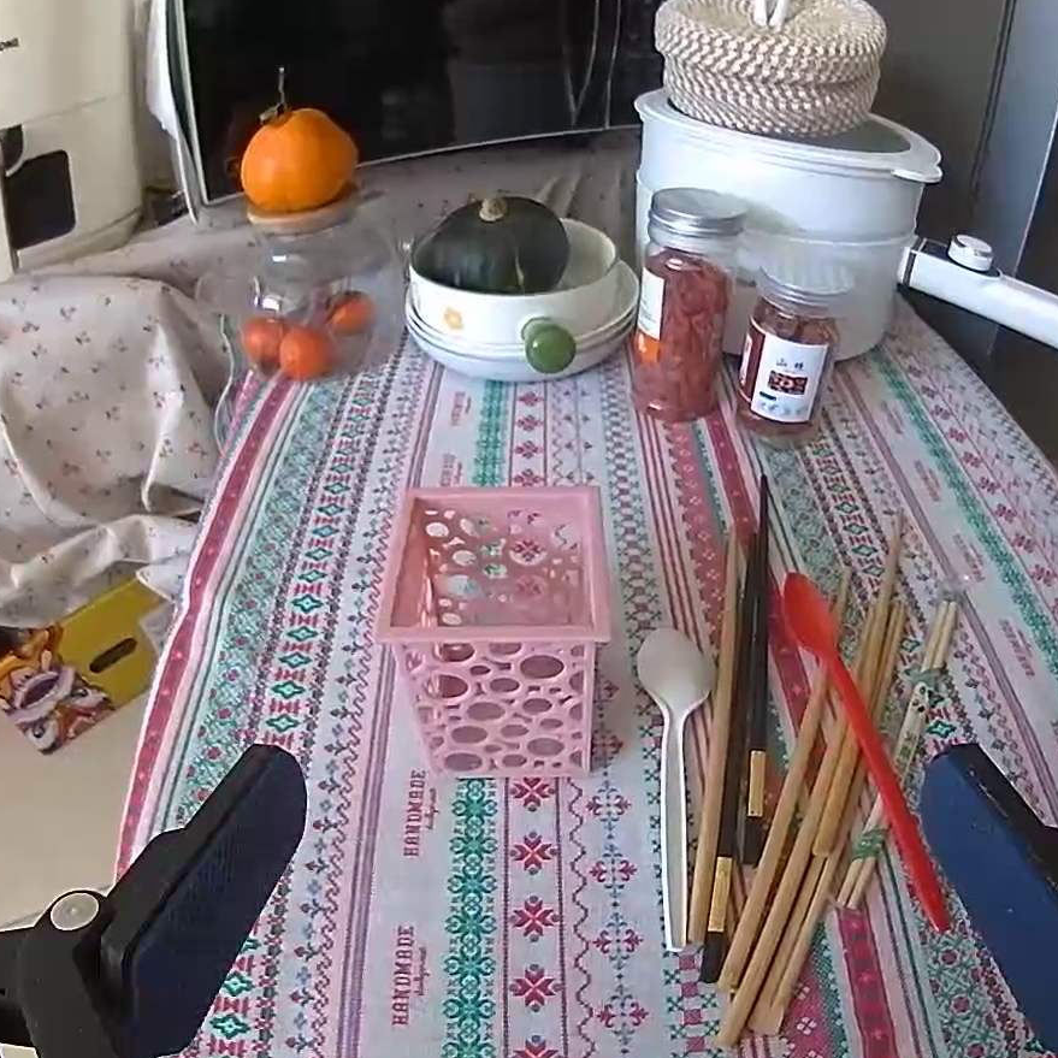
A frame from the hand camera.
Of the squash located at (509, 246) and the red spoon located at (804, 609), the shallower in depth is the red spoon.
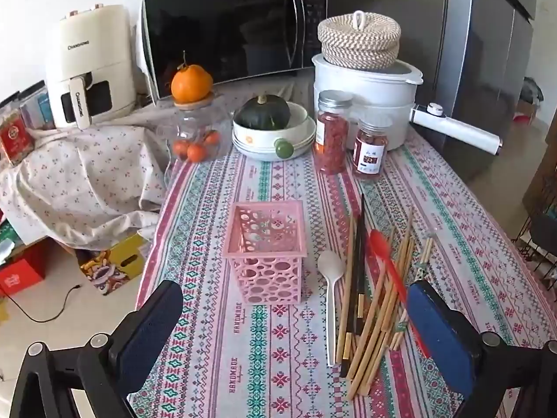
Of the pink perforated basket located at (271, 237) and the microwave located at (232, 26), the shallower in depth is the pink perforated basket.
